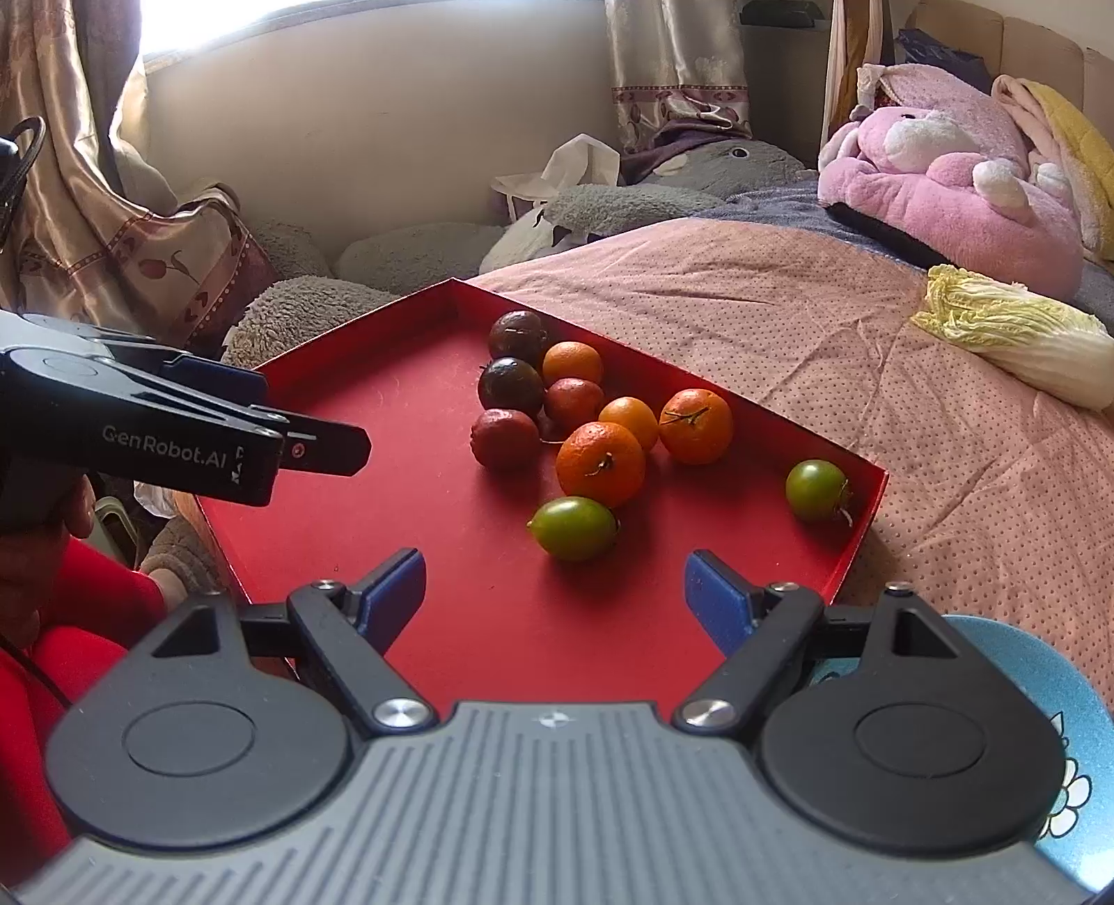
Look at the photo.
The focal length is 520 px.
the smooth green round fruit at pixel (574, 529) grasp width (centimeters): 3.1
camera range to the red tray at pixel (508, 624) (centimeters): 20.5
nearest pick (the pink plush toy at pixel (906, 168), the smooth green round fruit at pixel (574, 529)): smooth green round fruit
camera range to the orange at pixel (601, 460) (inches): 9.0
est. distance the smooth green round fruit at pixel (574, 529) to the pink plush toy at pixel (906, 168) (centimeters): 59.3
